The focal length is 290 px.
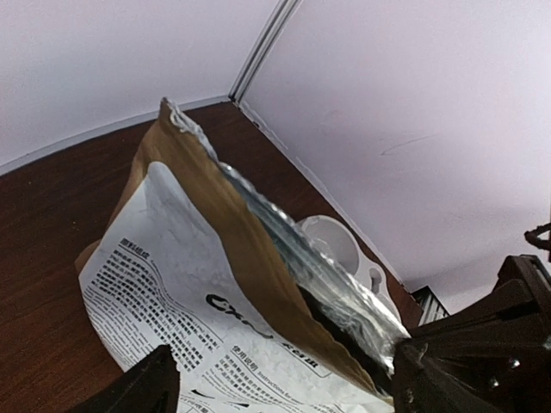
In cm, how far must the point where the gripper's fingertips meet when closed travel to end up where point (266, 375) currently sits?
7.8

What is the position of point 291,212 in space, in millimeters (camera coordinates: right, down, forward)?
(17, -6, 575)

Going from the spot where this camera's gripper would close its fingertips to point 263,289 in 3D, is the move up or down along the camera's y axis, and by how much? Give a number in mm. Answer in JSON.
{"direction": "up", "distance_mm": 19}

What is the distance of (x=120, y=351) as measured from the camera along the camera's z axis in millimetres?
174

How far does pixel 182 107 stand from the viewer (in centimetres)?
59.6

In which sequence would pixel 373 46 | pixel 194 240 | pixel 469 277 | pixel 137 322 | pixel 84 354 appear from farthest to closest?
1. pixel 469 277
2. pixel 373 46
3. pixel 84 354
4. pixel 137 322
5. pixel 194 240

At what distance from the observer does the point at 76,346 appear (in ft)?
0.87

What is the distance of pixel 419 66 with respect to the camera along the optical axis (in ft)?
1.54

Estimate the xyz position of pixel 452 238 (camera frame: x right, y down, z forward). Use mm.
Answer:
(382, 53, 575)

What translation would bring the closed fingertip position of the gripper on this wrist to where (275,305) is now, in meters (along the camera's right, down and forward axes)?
(-0.005, -0.012, 0.033)

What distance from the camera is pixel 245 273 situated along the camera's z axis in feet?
0.43

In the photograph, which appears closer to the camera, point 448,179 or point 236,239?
point 236,239

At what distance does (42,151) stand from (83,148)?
0.08 metres

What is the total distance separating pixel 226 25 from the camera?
498 millimetres

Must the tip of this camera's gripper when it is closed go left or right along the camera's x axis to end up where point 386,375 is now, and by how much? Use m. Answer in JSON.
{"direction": "right", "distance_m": 0.051}

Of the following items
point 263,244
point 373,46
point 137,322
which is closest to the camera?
point 263,244

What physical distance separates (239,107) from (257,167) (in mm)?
242

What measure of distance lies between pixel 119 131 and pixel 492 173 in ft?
2.40

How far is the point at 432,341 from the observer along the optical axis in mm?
122

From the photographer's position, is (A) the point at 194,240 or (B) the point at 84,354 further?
(B) the point at 84,354

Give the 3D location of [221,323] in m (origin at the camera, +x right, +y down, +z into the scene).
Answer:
(-0.036, 0.063, 0.159)

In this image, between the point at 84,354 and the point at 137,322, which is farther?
the point at 84,354

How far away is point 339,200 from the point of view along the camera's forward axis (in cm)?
70.7

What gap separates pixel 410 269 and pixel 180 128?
26.84 inches

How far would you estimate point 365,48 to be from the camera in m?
0.51

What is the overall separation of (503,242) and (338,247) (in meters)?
0.38

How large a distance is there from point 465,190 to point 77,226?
70.0cm
